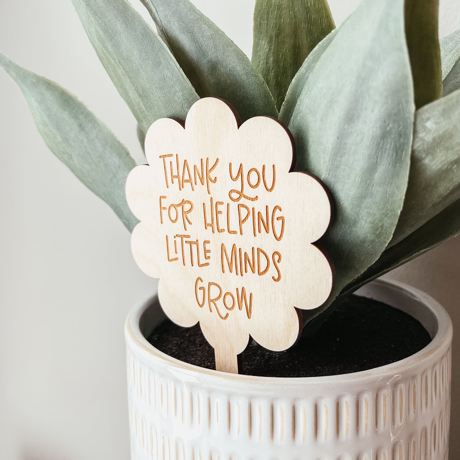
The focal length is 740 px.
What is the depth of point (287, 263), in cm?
24.1
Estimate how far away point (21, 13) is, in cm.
37.1
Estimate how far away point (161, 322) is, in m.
0.31
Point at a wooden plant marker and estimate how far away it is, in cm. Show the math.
Position in the image: (229, 228)
Endpoints: (191, 108), (268, 348)
Apparent size = √((268 - 191)² + (348 - 108)²) = 252 px
True size ≈ 8.4 cm
Depth = focal length · true size / apparent size = 740 · 8.4 / 252 = 24.7 cm
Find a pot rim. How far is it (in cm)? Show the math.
Position in the image: (371, 373)
Endpoints: (131, 346), (451, 336)
Apparent size = √((451 - 131)² + (346 - 336)²) = 320 px
True size ≈ 10.7 cm
Depth = focal length · true size / apparent size = 740 · 10.7 / 320 = 24.7 cm
